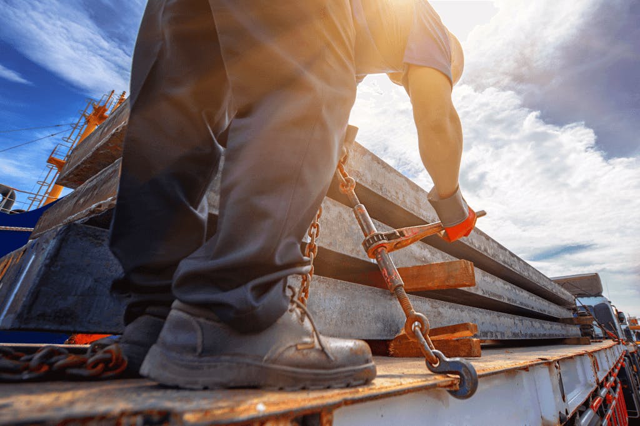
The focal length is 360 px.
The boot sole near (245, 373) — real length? 28.6cm
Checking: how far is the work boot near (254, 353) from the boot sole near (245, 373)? 2.3cm
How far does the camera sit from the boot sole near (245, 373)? 44.2cm
